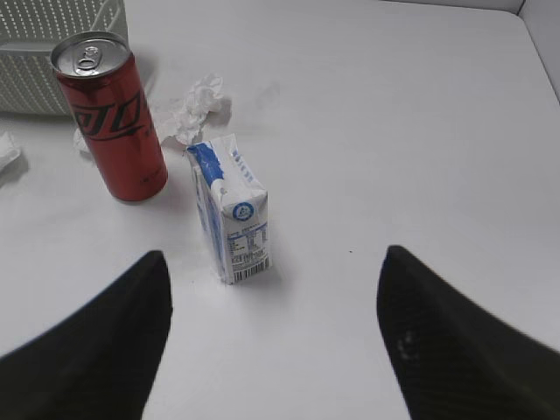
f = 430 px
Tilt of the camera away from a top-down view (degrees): 37
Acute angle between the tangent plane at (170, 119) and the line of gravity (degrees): 74
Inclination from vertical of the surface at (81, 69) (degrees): 86
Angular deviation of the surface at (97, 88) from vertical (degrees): 4
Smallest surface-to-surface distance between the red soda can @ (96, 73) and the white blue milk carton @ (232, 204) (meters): 0.061
